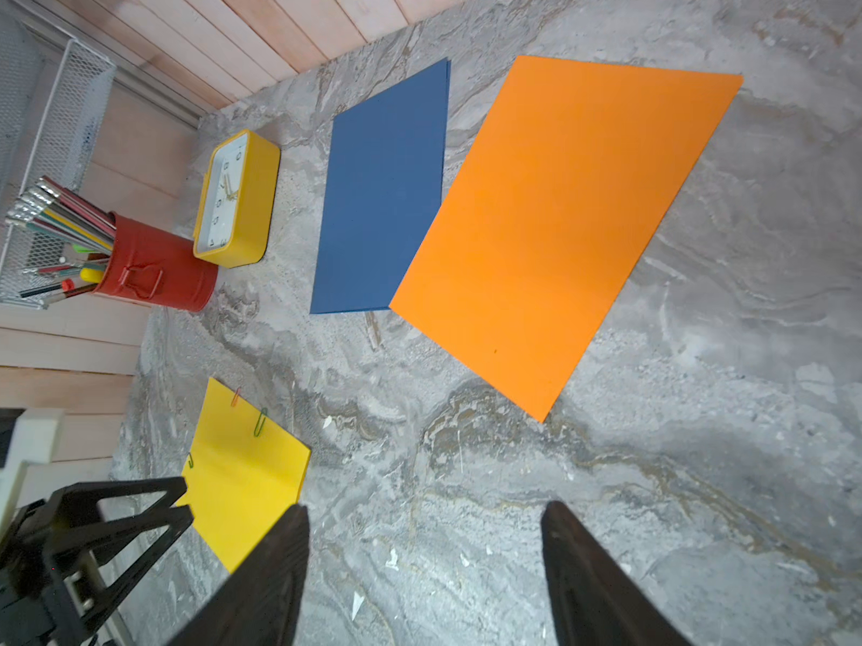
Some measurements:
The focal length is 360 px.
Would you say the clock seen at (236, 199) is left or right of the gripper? left
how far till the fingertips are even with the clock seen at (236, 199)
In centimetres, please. ~37 centimetres
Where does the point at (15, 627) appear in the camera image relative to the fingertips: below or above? below
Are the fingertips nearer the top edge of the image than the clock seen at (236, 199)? no
